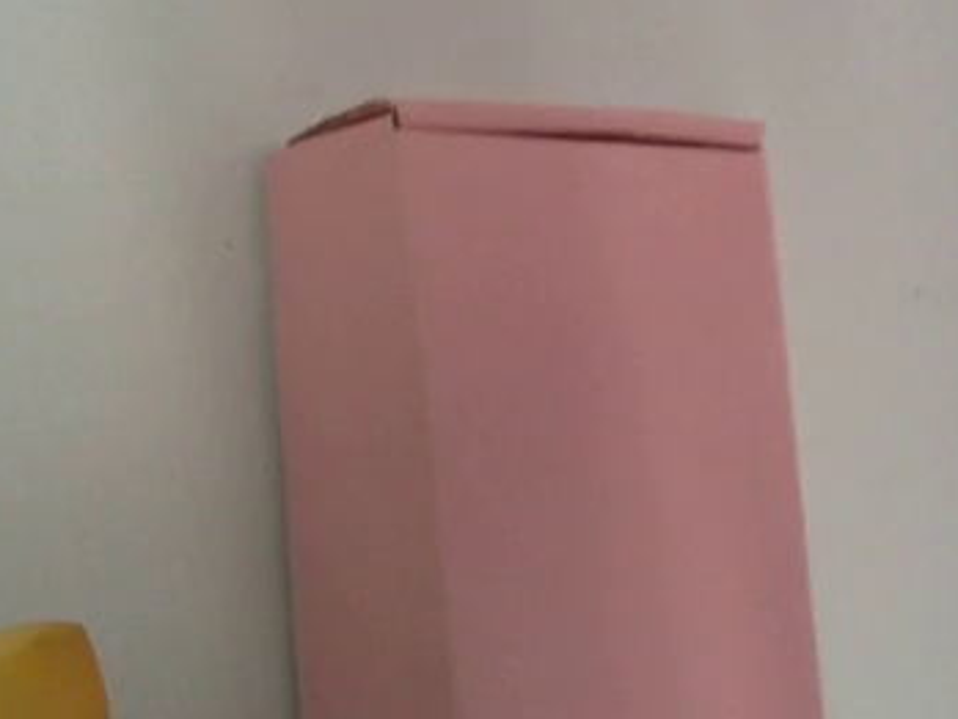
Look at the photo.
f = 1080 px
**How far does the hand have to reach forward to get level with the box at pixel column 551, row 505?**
Looks like 3.2 inches.

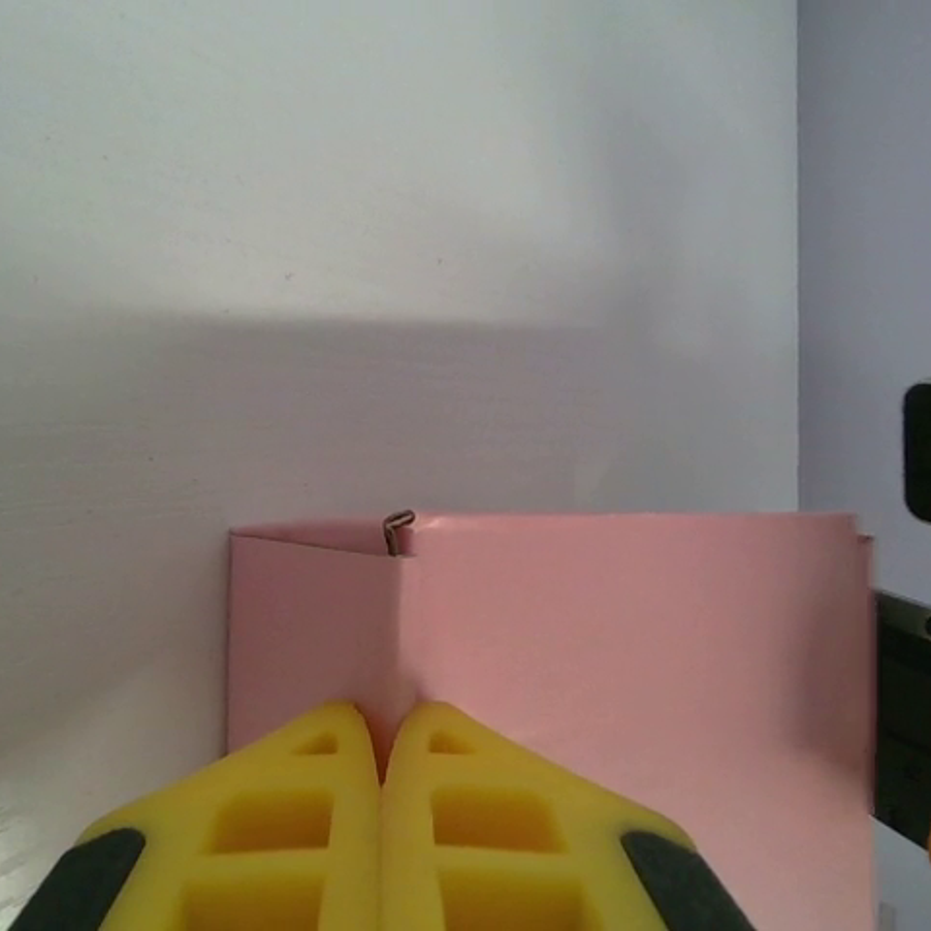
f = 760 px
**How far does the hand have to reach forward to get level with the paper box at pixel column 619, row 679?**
Looks like 1.2 inches.

